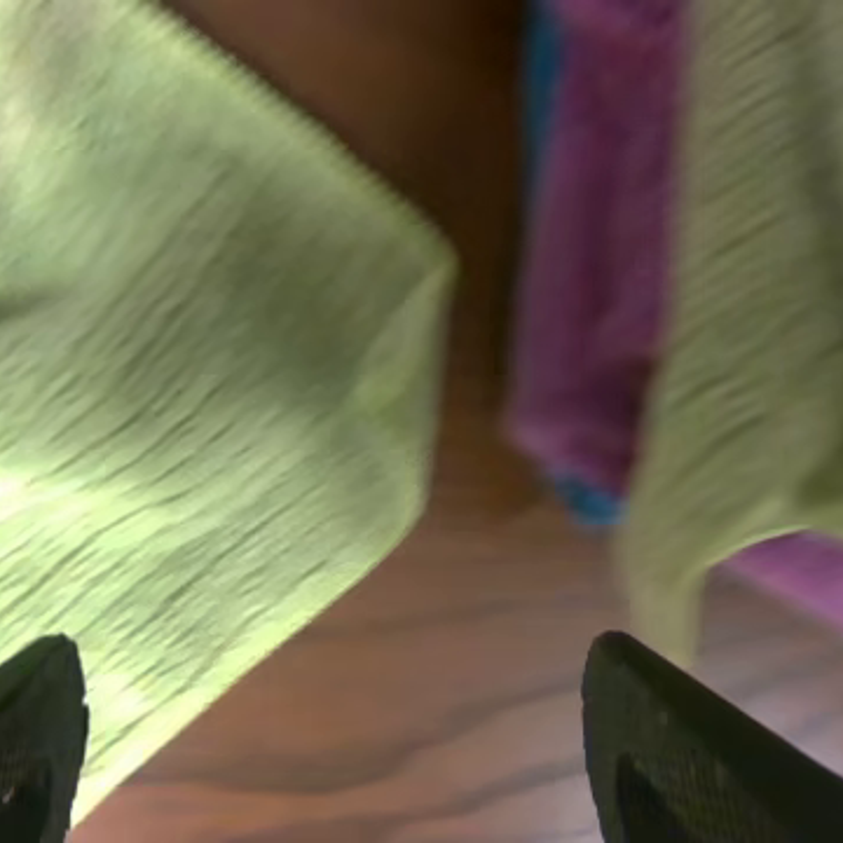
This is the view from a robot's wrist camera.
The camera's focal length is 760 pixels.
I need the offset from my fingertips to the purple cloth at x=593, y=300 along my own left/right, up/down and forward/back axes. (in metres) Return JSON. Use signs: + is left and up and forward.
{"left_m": -0.059, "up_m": 0.025, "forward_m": 0.093}
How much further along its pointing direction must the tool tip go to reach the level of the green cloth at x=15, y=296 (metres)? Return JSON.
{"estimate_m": 0.073}
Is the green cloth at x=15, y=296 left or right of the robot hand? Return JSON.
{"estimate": "left"}
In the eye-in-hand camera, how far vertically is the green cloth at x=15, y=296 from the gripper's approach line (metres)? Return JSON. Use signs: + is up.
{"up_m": 0.031}
